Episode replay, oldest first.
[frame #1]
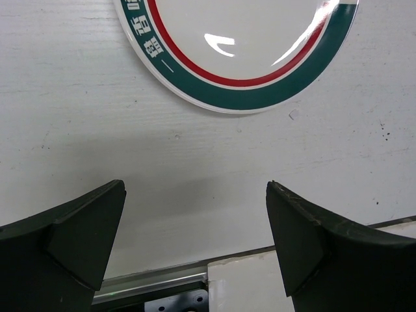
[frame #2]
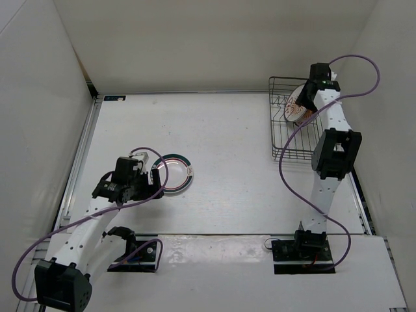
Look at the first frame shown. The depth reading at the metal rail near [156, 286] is 0.26 metres.
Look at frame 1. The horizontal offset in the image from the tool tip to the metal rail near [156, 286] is 0.04 metres to the left.
